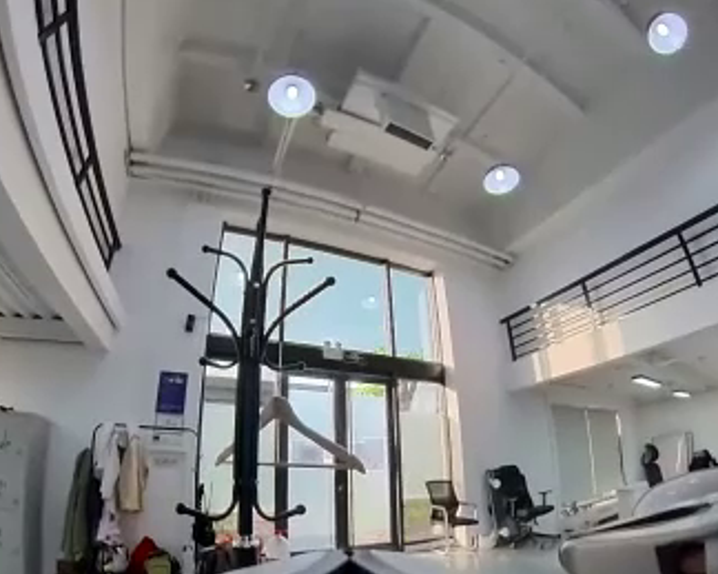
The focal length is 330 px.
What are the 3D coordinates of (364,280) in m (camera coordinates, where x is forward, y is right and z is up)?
(5.076, 0.083, 0.105)

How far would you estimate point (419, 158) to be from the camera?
434.7cm

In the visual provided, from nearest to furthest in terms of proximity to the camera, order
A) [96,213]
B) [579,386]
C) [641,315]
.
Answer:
[96,213]
[641,315]
[579,386]

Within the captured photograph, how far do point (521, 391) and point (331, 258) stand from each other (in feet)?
11.619

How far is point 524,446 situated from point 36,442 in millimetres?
5959

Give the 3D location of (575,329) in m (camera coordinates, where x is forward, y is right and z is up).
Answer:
(4.176, 2.960, -0.439)

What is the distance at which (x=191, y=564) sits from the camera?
1.993 metres

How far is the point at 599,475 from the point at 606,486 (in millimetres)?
277

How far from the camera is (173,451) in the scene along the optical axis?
2618mm

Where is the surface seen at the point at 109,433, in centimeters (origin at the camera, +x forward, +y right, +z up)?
(229.2, -221.0, -116.0)

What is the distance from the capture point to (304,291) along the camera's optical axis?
4517 mm

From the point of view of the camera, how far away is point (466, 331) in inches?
194.13

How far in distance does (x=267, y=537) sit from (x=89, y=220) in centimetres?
352.5

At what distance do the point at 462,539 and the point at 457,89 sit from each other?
19.405 ft

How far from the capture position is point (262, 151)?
15.551ft

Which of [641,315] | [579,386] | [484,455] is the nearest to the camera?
[641,315]

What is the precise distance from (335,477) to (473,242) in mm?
4044

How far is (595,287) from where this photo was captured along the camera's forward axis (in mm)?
4091

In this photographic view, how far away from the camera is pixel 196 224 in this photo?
13.268 feet

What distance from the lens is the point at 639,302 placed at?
11.551 ft

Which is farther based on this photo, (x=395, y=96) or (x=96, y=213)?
(x=395, y=96)

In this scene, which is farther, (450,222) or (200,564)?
(450,222)
